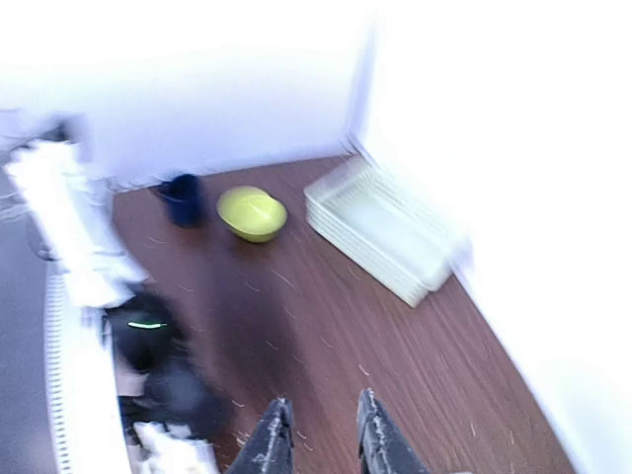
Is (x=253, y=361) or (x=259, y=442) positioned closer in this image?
(x=259, y=442)

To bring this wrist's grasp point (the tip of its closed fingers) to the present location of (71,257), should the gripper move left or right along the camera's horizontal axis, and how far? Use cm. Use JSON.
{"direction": "left", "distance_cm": 23.9}

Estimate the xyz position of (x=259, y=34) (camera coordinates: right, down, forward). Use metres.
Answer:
(-0.143, -0.467, 0.674)

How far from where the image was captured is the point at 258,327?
1.799ft

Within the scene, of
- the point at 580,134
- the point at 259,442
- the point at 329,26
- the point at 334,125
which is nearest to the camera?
the point at 259,442

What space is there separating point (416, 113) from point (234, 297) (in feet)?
1.83

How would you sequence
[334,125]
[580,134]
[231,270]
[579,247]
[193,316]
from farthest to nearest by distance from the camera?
[334,125], [231,270], [193,316], [579,247], [580,134]

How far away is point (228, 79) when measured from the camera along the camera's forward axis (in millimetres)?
733

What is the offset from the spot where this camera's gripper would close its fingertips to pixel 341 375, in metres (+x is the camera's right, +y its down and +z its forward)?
(0.031, 0.173, 0.418)

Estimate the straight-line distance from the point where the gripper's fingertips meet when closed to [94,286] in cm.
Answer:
27.8

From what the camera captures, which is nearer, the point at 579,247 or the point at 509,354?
the point at 579,247

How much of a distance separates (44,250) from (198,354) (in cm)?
45.1

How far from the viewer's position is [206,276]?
0.60 metres

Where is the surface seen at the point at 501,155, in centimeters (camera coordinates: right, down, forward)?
(32.6, -14.4, 53.6)

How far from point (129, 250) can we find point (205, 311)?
22.4cm

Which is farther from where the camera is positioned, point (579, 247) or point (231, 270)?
point (231, 270)

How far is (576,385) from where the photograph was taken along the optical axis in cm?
44.6

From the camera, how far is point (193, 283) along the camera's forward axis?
1.921ft

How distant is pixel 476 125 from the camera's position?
0.57 meters

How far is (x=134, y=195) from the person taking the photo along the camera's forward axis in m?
0.71

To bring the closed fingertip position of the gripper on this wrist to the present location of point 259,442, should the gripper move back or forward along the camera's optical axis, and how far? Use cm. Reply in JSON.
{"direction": "back", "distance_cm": 2.4}

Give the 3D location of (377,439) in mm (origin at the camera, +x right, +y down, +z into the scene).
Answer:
(14, 51, 72)

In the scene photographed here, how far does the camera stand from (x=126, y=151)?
2.444 ft

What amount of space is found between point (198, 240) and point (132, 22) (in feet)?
1.62

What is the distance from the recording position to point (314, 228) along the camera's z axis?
710mm

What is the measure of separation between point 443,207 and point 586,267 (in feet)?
1.15

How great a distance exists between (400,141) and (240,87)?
421 mm
